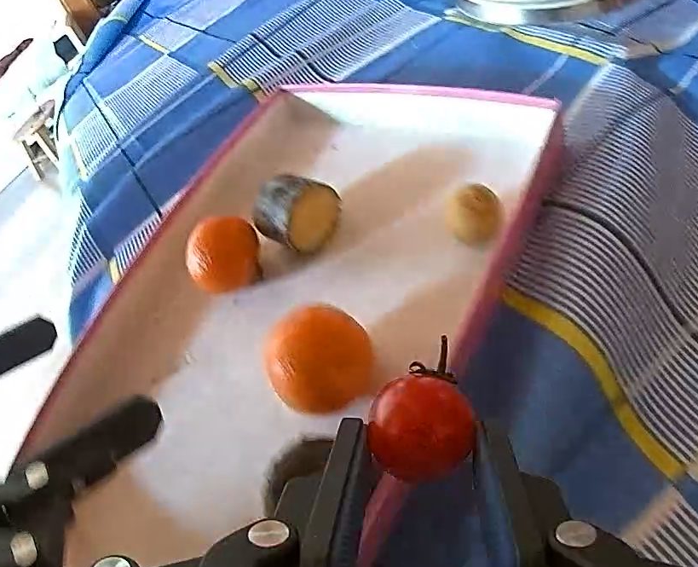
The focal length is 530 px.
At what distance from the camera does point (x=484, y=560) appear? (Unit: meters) 0.143 meters
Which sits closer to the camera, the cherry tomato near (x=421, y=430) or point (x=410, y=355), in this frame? the cherry tomato near (x=421, y=430)
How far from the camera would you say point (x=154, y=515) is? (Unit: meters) 0.211 meters
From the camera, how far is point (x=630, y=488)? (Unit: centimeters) 15.1 centimeters
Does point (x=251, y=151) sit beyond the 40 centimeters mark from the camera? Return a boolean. false
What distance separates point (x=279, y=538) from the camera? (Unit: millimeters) 78 millimeters
